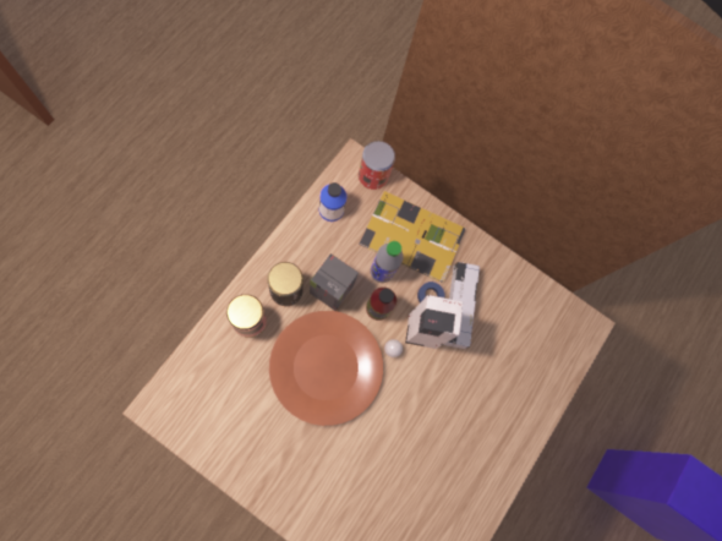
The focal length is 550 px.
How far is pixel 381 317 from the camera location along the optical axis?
121.5 cm

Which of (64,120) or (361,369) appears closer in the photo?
(361,369)

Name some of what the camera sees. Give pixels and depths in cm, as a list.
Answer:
- can (376,164): 123.4 cm
- box (468,294): 125.1 cm
- bottle (332,202): 121.2 cm

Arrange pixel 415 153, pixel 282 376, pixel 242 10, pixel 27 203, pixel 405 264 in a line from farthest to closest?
pixel 242 10 → pixel 27 203 → pixel 415 153 → pixel 405 264 → pixel 282 376

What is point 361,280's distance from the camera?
4.170 feet

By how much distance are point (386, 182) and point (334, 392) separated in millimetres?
504

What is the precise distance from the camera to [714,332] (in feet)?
7.508

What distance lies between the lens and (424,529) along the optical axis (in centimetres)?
113.9

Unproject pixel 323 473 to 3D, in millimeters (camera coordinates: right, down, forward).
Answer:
(-78, 422, 1148)

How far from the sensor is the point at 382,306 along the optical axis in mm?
1151

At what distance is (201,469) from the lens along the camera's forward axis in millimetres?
1125

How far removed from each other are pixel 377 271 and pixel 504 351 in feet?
1.143

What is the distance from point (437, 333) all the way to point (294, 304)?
1.102 ft

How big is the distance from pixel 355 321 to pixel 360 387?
14.4 centimetres

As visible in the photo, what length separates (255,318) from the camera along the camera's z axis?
43.73 inches

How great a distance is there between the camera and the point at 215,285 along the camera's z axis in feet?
6.947

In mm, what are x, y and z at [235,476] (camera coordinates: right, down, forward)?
(-257, 423, 1128)

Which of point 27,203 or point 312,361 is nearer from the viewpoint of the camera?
point 312,361
